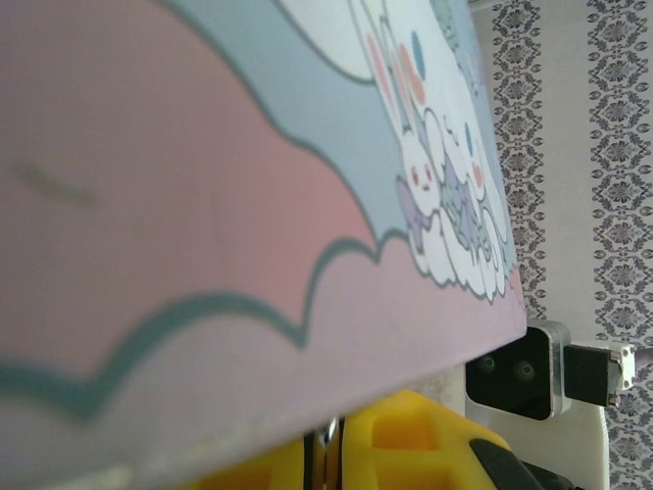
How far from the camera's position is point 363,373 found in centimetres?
6.1

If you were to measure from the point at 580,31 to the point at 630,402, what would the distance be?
54.8 cm

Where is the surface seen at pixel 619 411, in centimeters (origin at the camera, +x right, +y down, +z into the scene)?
(41.5, 22.6, 54.9)

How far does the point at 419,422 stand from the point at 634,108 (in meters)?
0.699

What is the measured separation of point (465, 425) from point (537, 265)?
0.629 m

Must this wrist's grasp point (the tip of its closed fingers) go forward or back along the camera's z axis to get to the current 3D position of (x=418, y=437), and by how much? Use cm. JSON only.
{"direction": "back", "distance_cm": 2.2}

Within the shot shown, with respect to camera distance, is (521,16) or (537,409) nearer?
(537,409)

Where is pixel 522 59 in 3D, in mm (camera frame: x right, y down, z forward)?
(330, -306, 646)

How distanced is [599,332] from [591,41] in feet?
1.426

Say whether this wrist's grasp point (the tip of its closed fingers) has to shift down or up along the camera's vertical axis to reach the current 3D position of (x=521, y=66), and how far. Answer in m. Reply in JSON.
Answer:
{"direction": "up", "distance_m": 0.329}

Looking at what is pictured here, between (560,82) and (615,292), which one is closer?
(615,292)

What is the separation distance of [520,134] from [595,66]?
0.135m

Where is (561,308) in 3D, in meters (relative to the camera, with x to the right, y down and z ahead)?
(0.363, 0.091, 0.597)

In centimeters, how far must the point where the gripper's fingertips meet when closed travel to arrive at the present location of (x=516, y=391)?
12.9

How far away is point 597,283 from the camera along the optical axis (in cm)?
57.6

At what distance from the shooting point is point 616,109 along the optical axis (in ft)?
1.901

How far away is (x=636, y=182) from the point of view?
56.2 centimetres

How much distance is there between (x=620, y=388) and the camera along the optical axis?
0.169 m

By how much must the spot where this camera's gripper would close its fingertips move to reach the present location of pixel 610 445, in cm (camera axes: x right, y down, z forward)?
(40.3, 23.9, 45.7)

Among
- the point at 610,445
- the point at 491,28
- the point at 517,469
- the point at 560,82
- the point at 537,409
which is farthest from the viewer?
the point at 491,28

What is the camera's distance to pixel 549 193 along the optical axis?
2.017 feet

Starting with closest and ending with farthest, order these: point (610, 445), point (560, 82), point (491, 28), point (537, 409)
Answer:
point (537, 409) < point (610, 445) < point (560, 82) < point (491, 28)

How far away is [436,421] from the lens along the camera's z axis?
0.229ft

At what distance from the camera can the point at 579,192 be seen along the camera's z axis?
1.954ft

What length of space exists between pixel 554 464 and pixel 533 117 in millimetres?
600

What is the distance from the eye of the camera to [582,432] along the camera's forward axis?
6.59 inches

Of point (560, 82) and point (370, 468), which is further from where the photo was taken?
point (560, 82)
